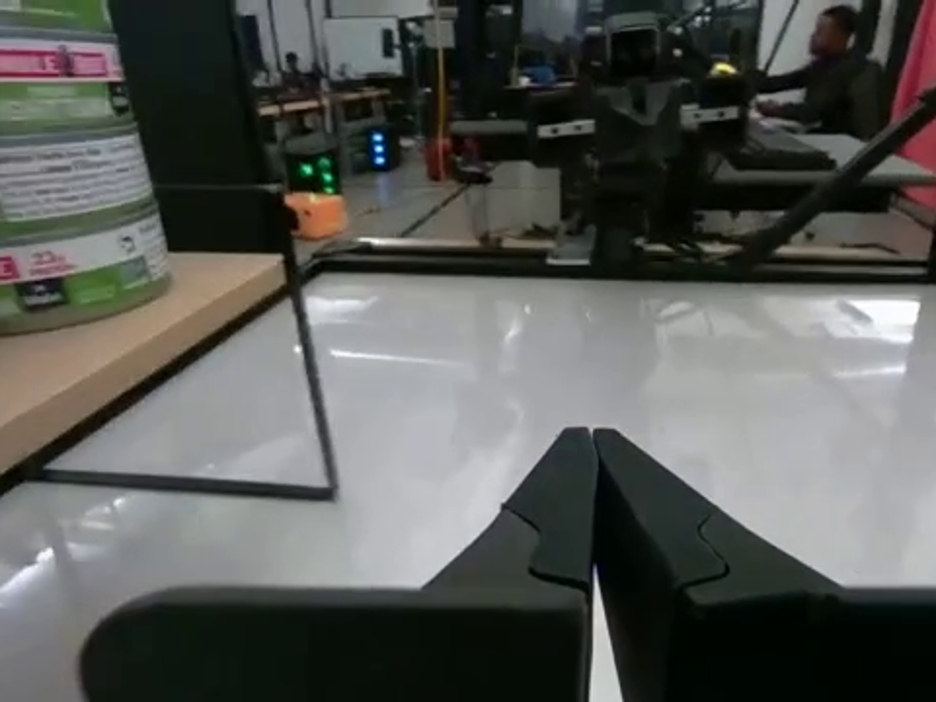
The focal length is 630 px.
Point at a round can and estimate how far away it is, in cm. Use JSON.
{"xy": [43, 283], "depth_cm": 21.9}
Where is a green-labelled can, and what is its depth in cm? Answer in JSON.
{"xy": [30, 80], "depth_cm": 20.2}
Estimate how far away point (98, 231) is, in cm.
22.8
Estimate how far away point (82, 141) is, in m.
0.219
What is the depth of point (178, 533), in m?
0.337
